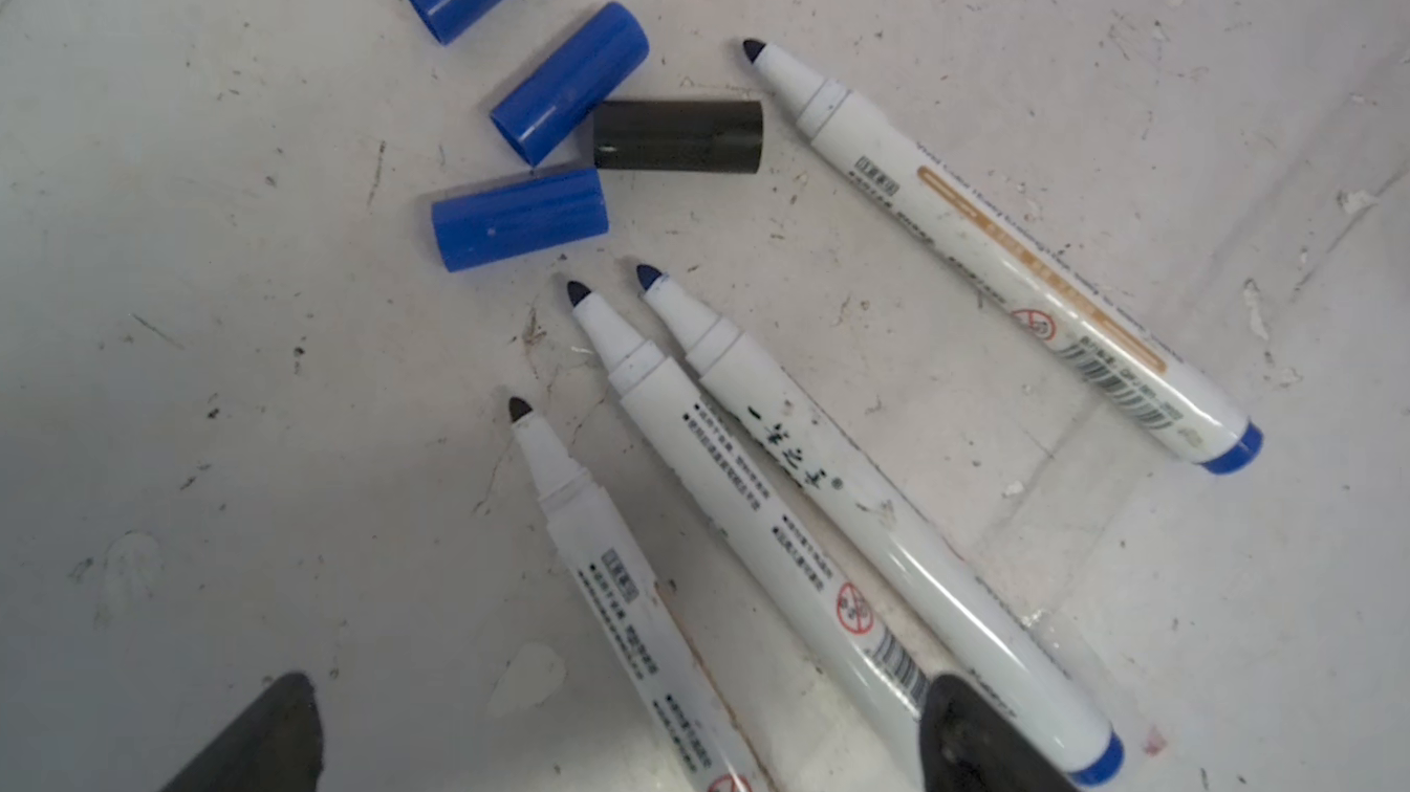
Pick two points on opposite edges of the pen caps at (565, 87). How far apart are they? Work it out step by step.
Physical span ≈ 3.5 cm
Endpoints: (509, 143), (635, 19)
Span in the image = √((635 - 509)² + (143 - 19)²) = 177 px
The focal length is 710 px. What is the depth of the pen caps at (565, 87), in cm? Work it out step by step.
Distance = focal length · physical span / span in the image = 710 · 3.5 / 177 = 14.0 cm
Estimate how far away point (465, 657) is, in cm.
14.4
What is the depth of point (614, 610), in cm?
13.4
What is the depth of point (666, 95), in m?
0.155
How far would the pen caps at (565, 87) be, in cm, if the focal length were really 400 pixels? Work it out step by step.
Distance = focal length · physical span / span in the image = 400 · 3.5 / 177 = 7.9 cm
